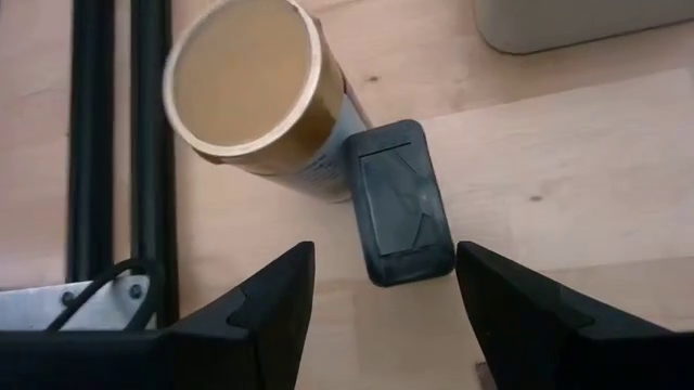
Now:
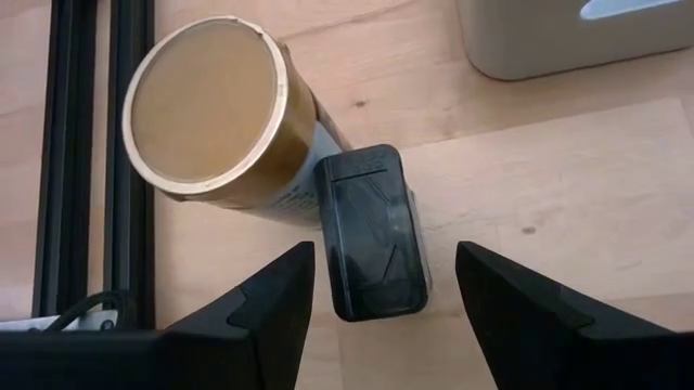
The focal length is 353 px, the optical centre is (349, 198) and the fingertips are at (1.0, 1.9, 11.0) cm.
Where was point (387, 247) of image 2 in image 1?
[415, 215]
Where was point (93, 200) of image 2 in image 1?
[119, 174]
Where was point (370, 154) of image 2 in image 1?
[395, 129]
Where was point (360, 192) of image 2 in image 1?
[388, 165]
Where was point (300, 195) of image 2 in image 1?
[325, 164]
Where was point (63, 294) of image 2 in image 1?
[94, 258]
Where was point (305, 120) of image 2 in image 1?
[334, 93]
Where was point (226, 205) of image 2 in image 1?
[255, 170]
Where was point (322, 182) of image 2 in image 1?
[350, 157]
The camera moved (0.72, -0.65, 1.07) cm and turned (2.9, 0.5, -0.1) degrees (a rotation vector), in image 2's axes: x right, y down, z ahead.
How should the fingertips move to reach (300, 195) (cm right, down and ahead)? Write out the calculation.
In image 1: (325, 164)
Lens distortion: small
Corrected for the turn = (325, 164) rotated by (-2.9, -0.5, 0.1) degrees = (322, 182)
Shift in x = 322 - 300 = 22 px
Pixels from centre = 322 - 349 = -27 px
Depth = (focal length × move right - pixels from centre × move ahead) / shift = (353 × 0.72 - (-27) × 1.07) / 22 = (254.16 - (-28.89)) / 22 = 283.05 / 22 = 12.9 cm
Right of the camera = (x - centre x) × depth / focal length = (300 - 349) × 12.9 / 353 = -1.8 cm
Down from the camera = (y - centre y) × depth / focal length = (195 - 198) × 12.9 / 353 = -0.1 cm
Offset = (right, down, depth) - fingertips = (-1.8, -0.1, 12.9) - (1.0, 1.9, 11.0) = (-2.8, -2.0, 1.9) cm
Between the fingers? no
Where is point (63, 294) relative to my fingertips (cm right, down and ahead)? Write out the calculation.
In image 1: (94, 258)
Lens distortion: small
Corrected for the turn = (94, 258) rotated by (-2.9, -0.5, 0.1) degrees = (87, 277)
Shift in x = 87 - 63 = 24 px
Pixels from centre = 87 - 349 = -262 px
Depth = (focal length × move right - pixels from centre × move ahead) / shift = (353 × 0.72 - (-262) × 1.07) / 24 = (254.16 - (-280.34)) / 24 = 534.5 / 24 = 22.3 cm
Right of the camera ≈ -18.4 cm
Down from the camera ≈ 6.1 cm
Offset = (right, down, depth) - fingertips = (-18.4, 6.1, 22.3) - (1.0, 1.9, 11.0) = (-19.4, 4.2, 11.3) cm
Between the fingers? no
